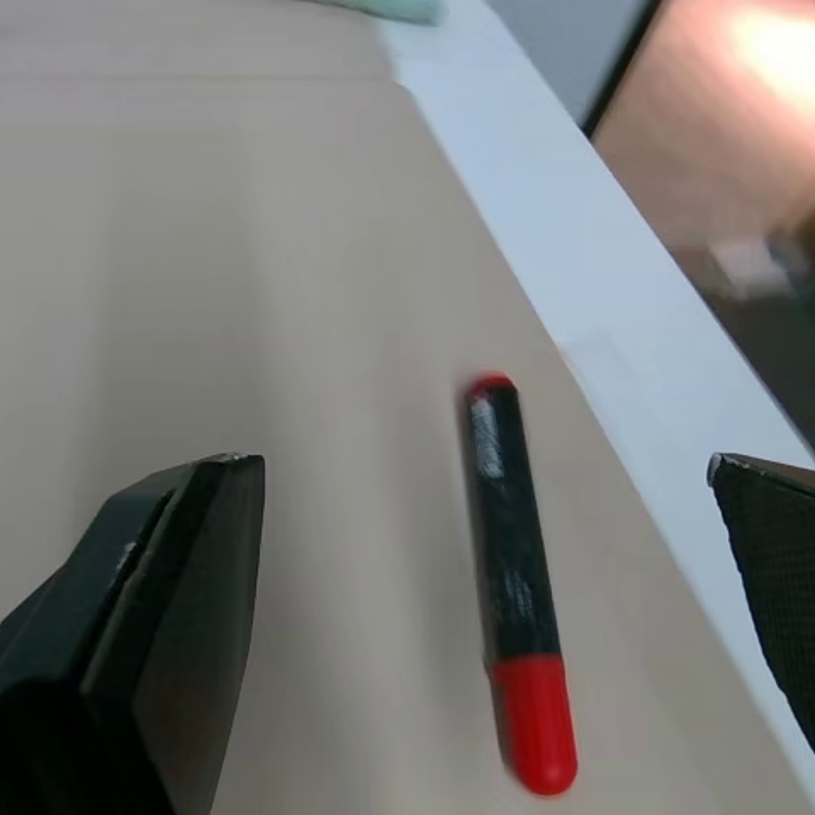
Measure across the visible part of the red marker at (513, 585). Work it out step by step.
True size ≈ 2.0 cm
Edges: (477, 592), (549, 580)
Apparent size = sqrt((549 - 477)^2 + (592 - 580)^2) = 73 px
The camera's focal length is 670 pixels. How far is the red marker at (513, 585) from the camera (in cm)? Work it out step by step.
Depth = focal length * true size / apparent size = 670 * 2.0 / 73 = 18.4 cm
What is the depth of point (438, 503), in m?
0.207
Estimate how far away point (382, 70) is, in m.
0.346
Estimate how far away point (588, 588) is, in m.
0.203
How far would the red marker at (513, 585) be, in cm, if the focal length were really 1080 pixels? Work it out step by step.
Depth = focal length * true size / apparent size = 1080 * 2.0 / 73 = 29.6 cm
